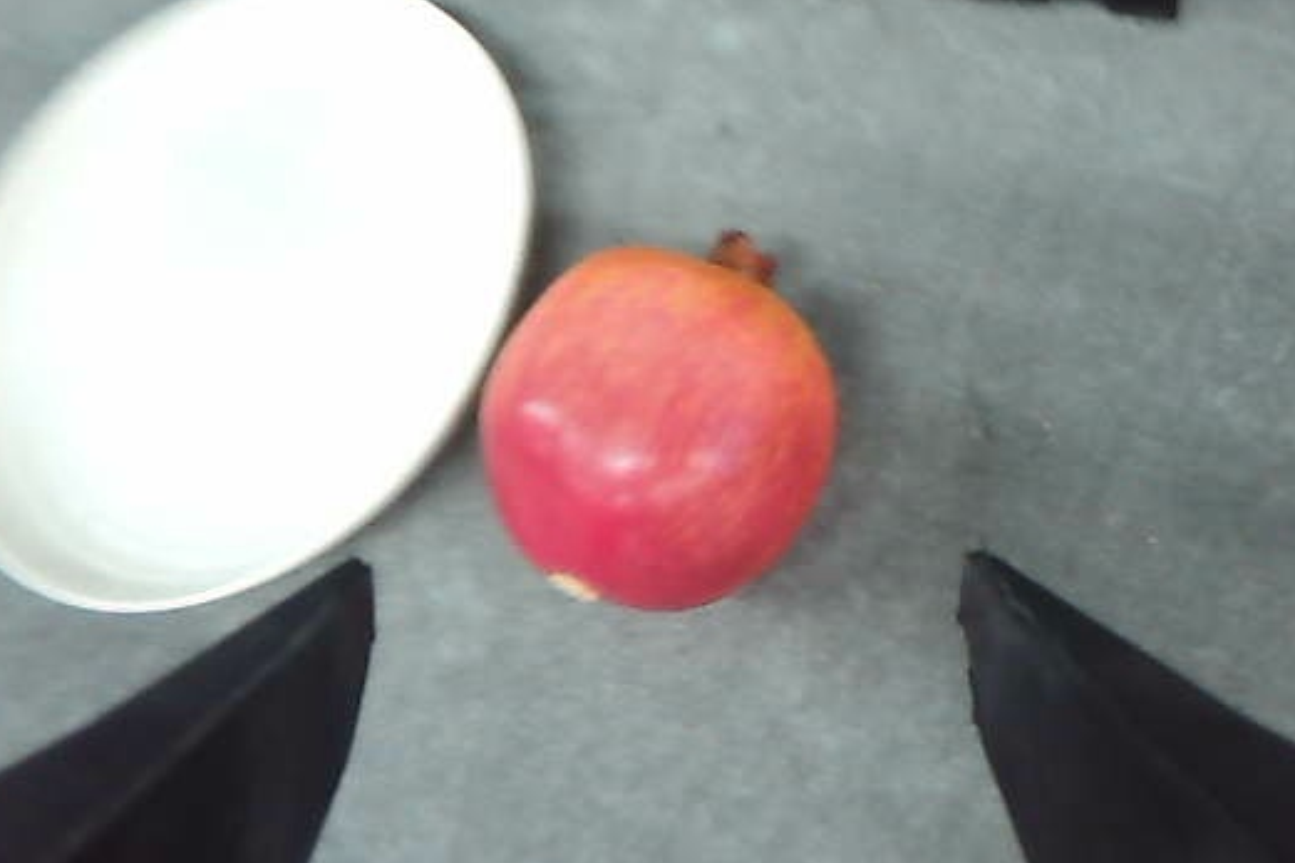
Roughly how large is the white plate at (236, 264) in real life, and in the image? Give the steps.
True size: about 19.8 cm
Opposite edges: (24, 582), (428, 5)
Apparent size = sqrt((428 - 24)^2 + (582 - 5)^2) = 704 px
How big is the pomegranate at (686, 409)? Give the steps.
True size: about 7.5 cm
Opposite edges: (502, 513), (816, 337)
Apparent size = sqrt((816 - 502)^2 + (513 - 337)^2) = 360 px
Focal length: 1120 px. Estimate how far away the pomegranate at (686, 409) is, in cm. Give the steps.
Depth = focal length * true size / apparent size = 1120 * 7.5 / 360 = 23.3 cm
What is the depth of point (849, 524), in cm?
26.6
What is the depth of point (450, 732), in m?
0.281
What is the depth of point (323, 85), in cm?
36.5
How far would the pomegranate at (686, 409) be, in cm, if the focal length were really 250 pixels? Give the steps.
Depth = focal length * true size / apparent size = 250 * 7.5 / 360 = 5.2 cm
